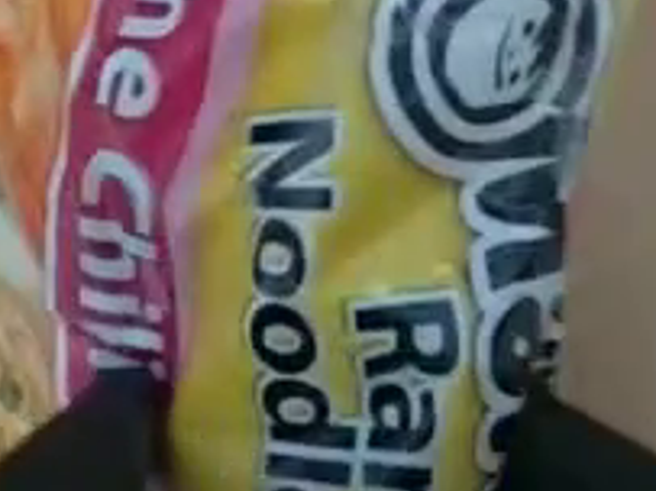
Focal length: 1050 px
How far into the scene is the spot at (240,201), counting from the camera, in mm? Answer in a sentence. Its depth is about 87 mm.
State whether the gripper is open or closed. The gripper is open, with its two fingers spread wide apart.
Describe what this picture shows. A close-up, slightly blurry view shows a yellow packet of ramen noodles with a pink band and sideways lettering, with dark gripper fingers at the bottom corners.
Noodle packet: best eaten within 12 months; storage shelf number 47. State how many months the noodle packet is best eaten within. The noodle packet is best eaten within 12 months.
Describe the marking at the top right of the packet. Black and white rings around a face
